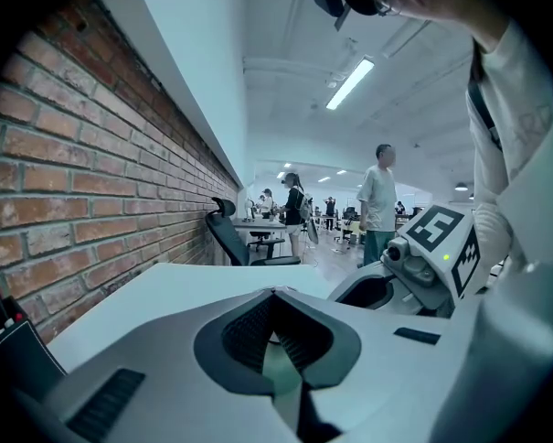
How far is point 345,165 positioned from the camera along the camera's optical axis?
3.416 meters

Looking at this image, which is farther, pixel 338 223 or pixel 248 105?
pixel 338 223

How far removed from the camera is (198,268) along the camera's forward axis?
0.438 metres

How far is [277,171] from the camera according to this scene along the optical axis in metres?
4.249

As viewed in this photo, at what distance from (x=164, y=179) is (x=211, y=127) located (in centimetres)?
41.7

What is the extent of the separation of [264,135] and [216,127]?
2596 mm

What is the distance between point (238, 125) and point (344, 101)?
8.465ft

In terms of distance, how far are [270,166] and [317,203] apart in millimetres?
2207

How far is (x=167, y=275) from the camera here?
1.163 ft

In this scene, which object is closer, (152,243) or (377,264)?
(377,264)

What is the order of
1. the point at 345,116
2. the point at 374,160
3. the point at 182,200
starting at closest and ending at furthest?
the point at 182,200 → the point at 345,116 → the point at 374,160

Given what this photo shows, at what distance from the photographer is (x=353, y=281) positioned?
159mm

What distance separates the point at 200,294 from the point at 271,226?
4.557 ft

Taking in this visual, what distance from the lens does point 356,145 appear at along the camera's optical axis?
3315 mm

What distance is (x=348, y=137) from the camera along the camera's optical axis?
10.589 ft

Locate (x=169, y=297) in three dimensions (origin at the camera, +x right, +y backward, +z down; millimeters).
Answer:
(-260, -260, 185)

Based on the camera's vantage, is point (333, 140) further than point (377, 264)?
Yes

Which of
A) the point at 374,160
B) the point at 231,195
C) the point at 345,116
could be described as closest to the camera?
the point at 231,195

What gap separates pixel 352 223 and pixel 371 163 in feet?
6.445

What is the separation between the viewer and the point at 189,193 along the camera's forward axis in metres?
0.779

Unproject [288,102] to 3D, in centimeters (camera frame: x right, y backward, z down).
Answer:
(24.6, -237.0, -247.3)

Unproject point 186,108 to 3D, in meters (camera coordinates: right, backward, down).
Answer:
(-0.416, -0.472, -0.528)

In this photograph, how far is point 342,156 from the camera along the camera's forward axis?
3.341m
